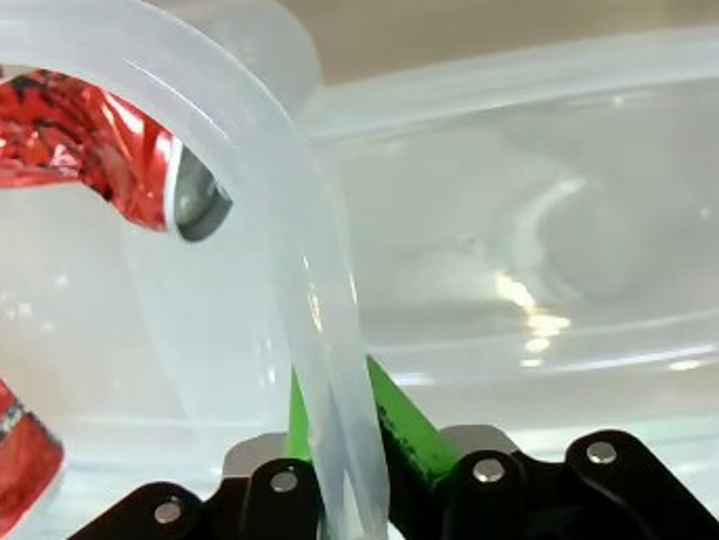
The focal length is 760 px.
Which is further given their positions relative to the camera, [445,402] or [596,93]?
[445,402]

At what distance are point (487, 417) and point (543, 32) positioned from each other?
0.206m

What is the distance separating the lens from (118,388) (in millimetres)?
387

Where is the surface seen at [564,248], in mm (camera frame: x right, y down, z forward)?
(95, -9, 344)

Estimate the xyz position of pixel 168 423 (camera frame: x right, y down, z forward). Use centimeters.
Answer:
(-10.1, 8.4, 39.6)

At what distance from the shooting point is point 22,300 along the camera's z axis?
0.363 metres

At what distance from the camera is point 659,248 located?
33.8 cm

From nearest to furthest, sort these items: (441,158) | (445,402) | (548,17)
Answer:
1. (548,17)
2. (441,158)
3. (445,402)

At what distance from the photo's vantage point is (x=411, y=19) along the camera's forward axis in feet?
0.975

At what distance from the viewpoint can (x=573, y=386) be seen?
38.5 centimetres

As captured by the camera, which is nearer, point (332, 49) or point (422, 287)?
point (332, 49)

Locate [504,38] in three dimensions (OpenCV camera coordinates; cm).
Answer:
(5.9, -9.3, 29.7)

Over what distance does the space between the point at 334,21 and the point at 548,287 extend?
0.158 m

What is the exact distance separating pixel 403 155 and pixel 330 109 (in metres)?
0.038

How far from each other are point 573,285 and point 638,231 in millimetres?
41

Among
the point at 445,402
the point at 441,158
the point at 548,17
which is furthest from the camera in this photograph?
the point at 445,402

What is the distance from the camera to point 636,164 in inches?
12.54

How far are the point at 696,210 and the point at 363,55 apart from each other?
0.546ft

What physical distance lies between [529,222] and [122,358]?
0.211 m

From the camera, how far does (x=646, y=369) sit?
1.231 feet

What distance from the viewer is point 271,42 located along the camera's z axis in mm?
299

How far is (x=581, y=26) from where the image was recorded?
290mm

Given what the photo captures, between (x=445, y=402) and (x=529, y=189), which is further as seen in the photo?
(x=445, y=402)
